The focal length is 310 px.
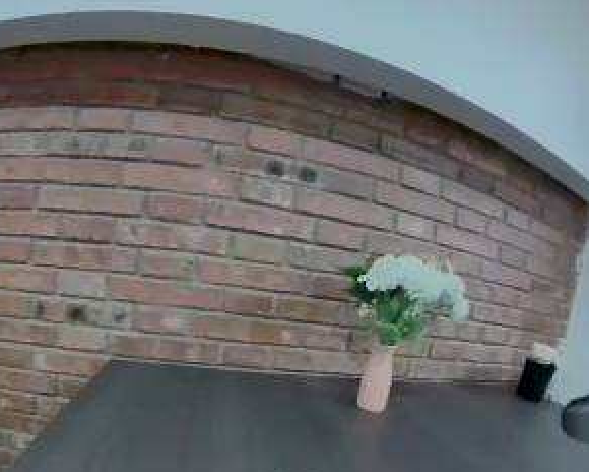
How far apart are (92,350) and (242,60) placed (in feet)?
2.329

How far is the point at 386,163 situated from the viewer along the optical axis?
73.0 centimetres

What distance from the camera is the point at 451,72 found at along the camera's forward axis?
0.632 meters

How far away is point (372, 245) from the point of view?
709mm

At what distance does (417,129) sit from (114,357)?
2.897 feet

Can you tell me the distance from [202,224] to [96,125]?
1.031 ft

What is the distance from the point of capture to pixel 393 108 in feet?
2.444

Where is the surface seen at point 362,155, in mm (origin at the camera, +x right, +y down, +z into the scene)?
(154, -187, 717)

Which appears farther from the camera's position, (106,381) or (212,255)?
(212,255)

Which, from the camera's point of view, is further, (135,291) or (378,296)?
(135,291)

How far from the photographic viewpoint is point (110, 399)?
1.256 feet

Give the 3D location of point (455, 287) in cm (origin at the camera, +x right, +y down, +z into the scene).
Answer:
(25.7, 7.2, 45.5)

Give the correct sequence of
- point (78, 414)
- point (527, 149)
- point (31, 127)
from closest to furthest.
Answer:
point (78, 414)
point (31, 127)
point (527, 149)

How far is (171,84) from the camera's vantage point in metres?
0.629

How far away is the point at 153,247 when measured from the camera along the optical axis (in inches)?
23.52

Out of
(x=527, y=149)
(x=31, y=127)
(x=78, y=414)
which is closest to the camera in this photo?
(x=78, y=414)

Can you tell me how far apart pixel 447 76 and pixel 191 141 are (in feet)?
1.813

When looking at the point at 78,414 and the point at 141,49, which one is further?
the point at 141,49

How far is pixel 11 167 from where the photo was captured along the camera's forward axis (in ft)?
1.760

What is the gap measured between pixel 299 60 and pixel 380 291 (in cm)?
49.4

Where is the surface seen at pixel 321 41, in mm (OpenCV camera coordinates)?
(52, -369, 567)

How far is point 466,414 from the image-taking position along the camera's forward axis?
52.4 centimetres

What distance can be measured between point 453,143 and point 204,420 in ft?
2.811
